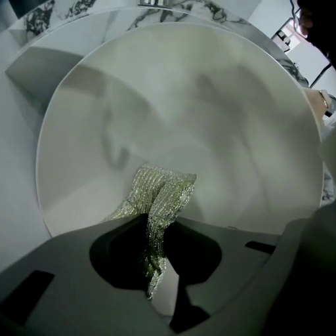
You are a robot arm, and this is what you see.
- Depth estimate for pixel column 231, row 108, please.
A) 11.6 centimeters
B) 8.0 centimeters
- A
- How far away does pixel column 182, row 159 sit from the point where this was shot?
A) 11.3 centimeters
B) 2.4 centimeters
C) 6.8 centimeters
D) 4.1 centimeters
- A
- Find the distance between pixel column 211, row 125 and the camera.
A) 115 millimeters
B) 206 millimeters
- A
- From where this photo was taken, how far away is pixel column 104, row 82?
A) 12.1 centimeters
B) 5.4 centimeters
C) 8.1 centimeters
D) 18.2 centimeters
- C
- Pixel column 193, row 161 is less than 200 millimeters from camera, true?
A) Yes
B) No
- A
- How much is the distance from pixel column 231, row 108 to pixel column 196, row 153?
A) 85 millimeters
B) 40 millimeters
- A
